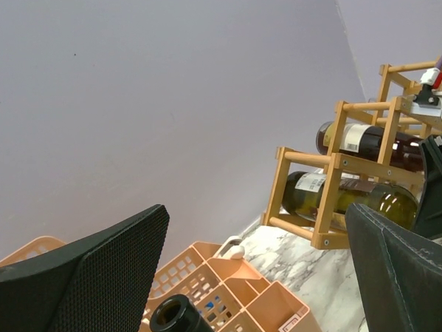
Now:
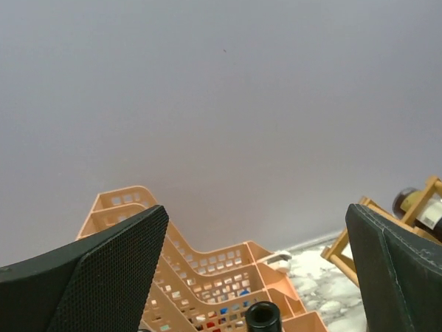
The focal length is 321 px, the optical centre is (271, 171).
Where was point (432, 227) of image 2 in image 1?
[357, 150]
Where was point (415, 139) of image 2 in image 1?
[318, 78]
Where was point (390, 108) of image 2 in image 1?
[282, 56]
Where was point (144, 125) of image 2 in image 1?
[16, 169]
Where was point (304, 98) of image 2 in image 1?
[189, 76]
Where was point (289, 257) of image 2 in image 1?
[240, 240]
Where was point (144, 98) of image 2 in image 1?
[2, 139]
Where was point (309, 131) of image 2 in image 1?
[209, 107]
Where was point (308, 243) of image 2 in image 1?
[259, 219]
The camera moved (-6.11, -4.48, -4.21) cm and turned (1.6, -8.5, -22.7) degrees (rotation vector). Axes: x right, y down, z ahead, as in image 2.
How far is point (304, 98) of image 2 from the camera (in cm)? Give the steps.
Same point in image 1: (189, 76)
Lens distortion: small
Without the rotation = (189, 76) rotated by (-1.6, 8.5, 22.7) degrees = (277, 73)
Disparity in x = 277 - 304 = -27 px
Pixels from centre = 277 - 271 = 6 px
Depth = (focal length · move right - pixels from centre · move ahead) / disparity = (321 · (-6.11) - 6 · (-4.21)) / (-27) = (-1961.31 - (-25.26)) / (-27) = -1936.05 / (-27) = 71.7 cm
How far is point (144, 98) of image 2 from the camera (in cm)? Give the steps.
Same point in image 1: (2, 139)
Lens distortion: too large to triangulate
Depth ≈ 60.0 cm
